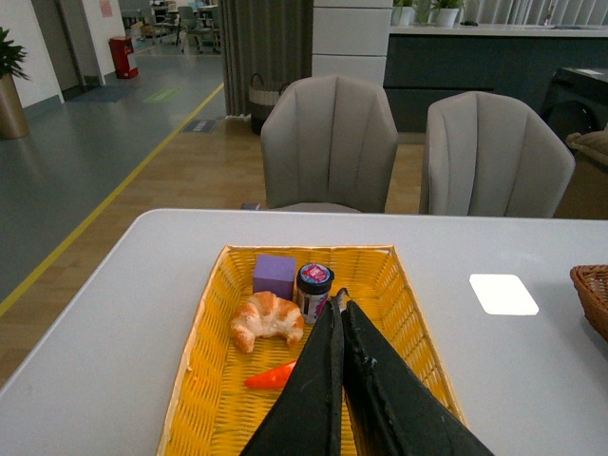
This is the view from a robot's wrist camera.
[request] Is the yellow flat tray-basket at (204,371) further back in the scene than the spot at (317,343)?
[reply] yes
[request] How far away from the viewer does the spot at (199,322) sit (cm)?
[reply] 46.3 cm from the camera.
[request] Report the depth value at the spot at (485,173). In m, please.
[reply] It's roughly 1.193 m from the lens.
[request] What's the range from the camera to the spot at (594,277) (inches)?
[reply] It's about 23.1 in away.
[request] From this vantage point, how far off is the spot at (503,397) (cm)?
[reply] Roughly 46.1 cm from the viewpoint.
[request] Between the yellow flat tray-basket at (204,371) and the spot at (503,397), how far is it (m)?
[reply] They're about 0.363 m apart.
